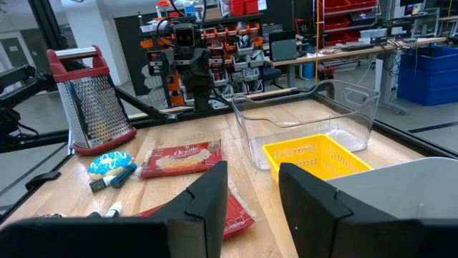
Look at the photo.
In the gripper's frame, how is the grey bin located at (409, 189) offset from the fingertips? The hand-frame displacement from the fingertips to the grey bin located at (409, 189) is 18.4 cm to the right, 9.1 cm down and 11.4 cm forward.
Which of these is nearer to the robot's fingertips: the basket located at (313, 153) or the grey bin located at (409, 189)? the grey bin
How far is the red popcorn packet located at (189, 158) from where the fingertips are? My estimate: 38.4 cm.
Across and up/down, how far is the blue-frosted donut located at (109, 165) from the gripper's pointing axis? Shift 25.7 cm to the left and 17.3 cm down.
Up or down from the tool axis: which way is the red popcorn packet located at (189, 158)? You'd move down.
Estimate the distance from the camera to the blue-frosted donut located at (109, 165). I'd say 46.5 cm.
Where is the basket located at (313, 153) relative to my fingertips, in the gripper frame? The hand-frame displacement from the fingertips to the basket located at (313, 153) is 13.0 cm to the right, 11.6 cm down and 25.5 cm forward.
